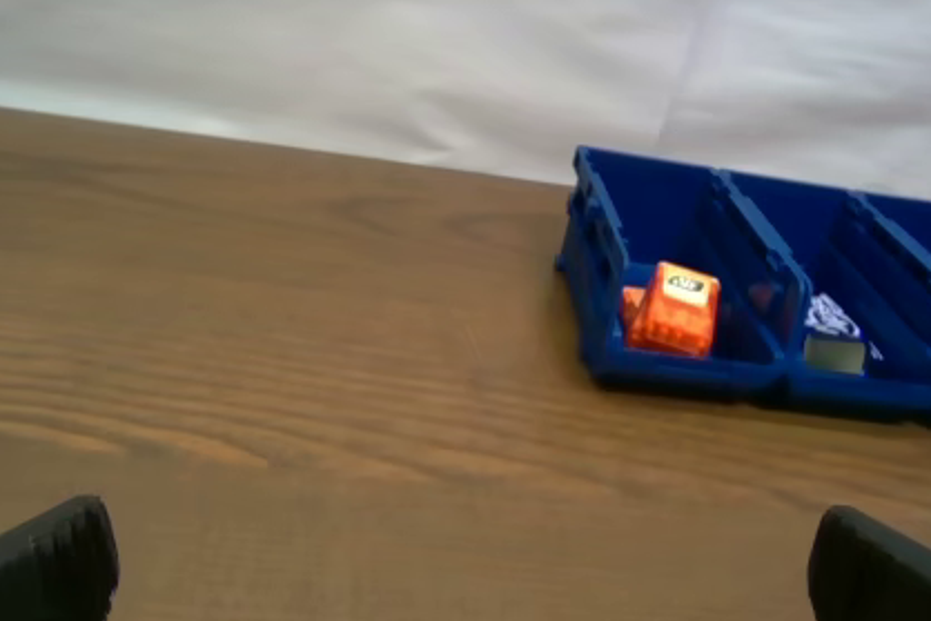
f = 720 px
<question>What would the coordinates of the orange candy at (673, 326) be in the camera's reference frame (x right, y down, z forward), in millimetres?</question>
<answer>(121, 23, 385)</answer>
